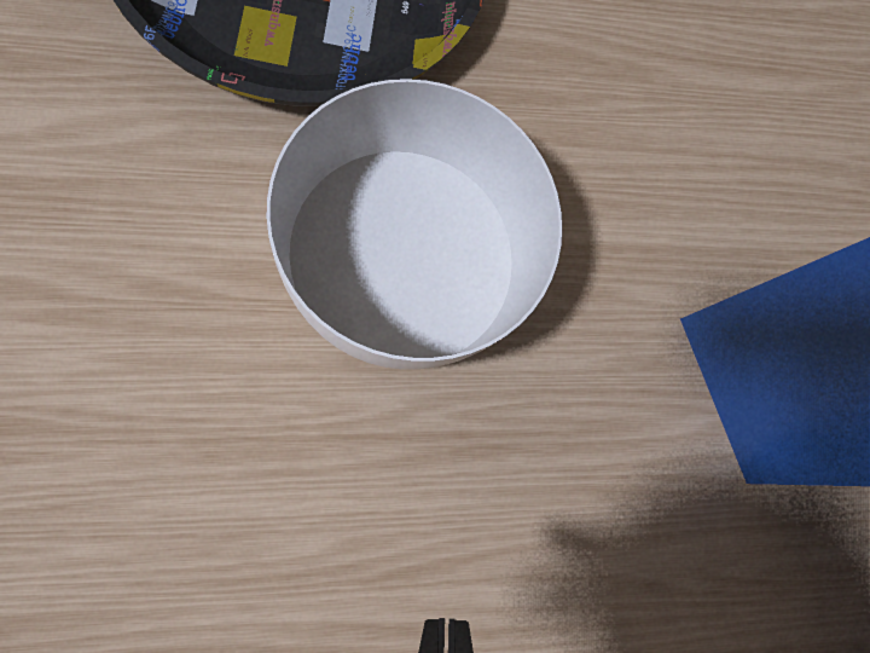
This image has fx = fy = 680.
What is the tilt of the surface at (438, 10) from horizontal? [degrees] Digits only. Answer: 28
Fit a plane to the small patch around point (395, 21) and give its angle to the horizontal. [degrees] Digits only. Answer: 0
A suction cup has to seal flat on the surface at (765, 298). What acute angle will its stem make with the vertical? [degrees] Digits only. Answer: 90
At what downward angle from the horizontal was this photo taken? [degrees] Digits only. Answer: 74
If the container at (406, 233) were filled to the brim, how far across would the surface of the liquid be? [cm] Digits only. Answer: 9.7
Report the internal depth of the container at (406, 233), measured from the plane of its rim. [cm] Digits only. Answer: 4.4
